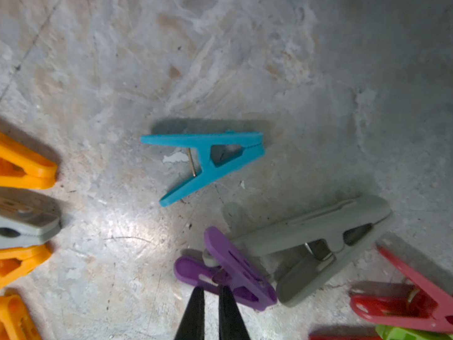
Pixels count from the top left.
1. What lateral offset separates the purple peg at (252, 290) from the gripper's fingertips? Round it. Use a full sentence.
To be in line with the purple peg at (252, 290), the fingertips should slide 2 cm right.
